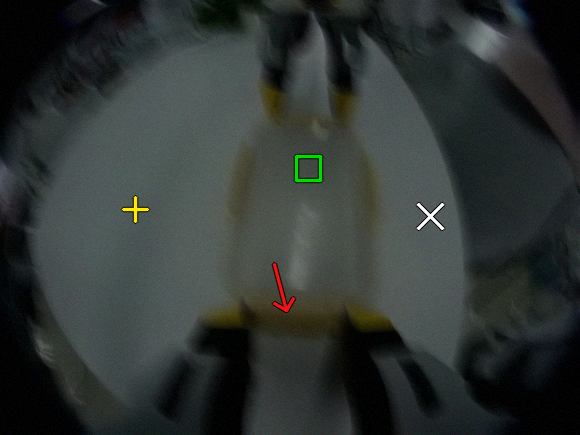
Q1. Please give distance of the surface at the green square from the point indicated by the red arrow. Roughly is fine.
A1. 5 in

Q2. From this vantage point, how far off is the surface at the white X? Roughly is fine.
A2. 6 in

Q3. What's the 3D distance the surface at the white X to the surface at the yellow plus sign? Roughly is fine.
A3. 12 in

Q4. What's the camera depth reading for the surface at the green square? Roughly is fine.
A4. 7 in

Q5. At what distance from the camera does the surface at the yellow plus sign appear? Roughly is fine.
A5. 6 in

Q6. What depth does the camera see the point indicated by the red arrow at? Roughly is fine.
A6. 4 in

